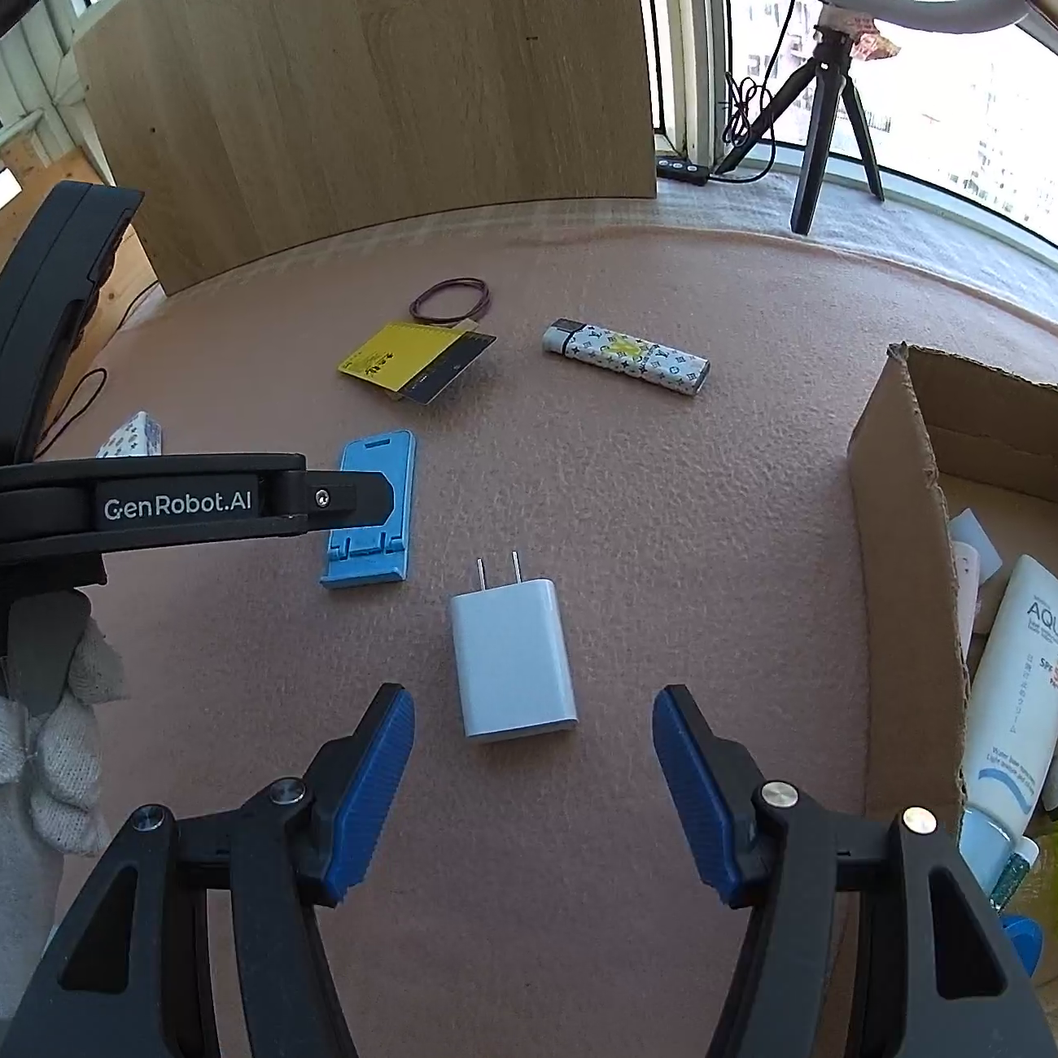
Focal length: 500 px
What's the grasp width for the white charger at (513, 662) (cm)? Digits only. 3.5
